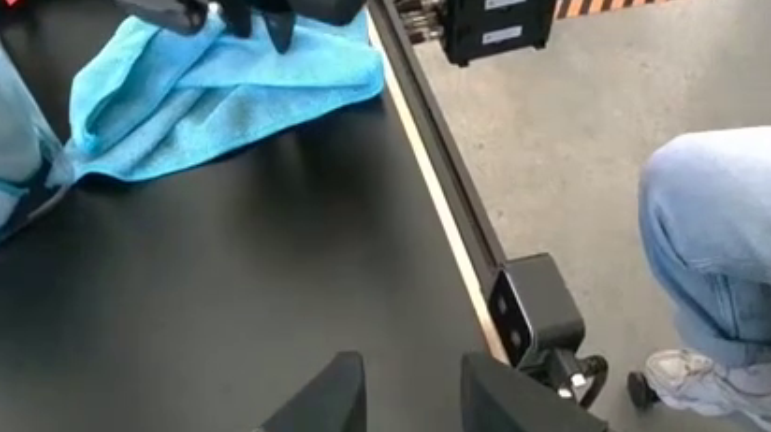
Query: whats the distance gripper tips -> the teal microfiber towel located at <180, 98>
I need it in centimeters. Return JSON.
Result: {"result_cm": 36.5}
